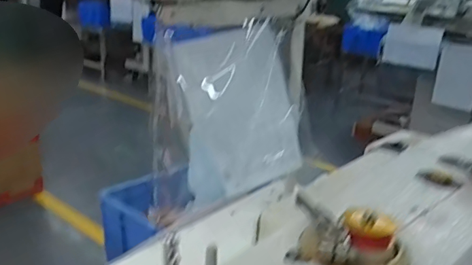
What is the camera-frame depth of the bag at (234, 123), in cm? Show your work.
Edge pixels: (185, 24), (185, 220)
Actual span across the view ≈ 25.0 cm
Span in pixels = 220 - 24 = 196 px
Focal length ≈ 470 px
Distance = focal length * actual span / span in pixels = 470 * 25.0 / 196 = 59.9 cm
